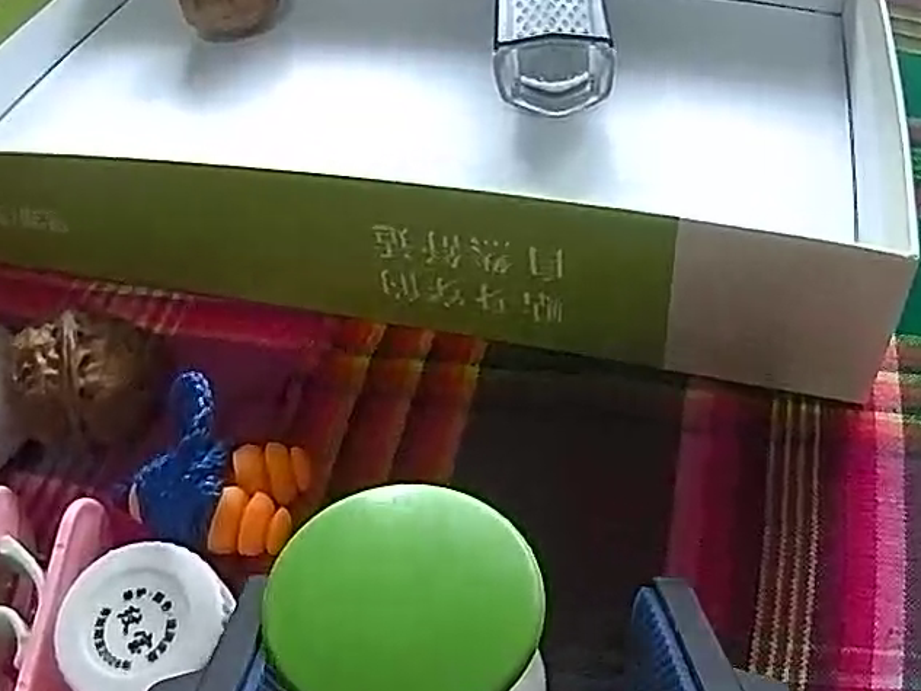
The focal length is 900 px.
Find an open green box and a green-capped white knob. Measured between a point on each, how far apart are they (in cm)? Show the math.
Open green box: at (395, 275), depth ≈ 15.5 cm
Green-capped white knob: at (405, 639), depth ≈ 9.8 cm
Difference in the image plane ≈ 4.7 cm
Depth difference = 15.5 − 9.8 = 5.7 cm
Total distance = √(difference in the image plane² + depth difference²) = √(4.7² + 5.7²) = 7.4 cm
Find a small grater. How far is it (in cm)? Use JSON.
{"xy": [550, 28], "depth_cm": 18.9}
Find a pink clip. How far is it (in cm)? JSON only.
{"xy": [2, 653], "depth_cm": 11.9}
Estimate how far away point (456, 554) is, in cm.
10.4
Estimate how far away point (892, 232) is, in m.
0.133
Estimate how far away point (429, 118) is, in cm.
21.0
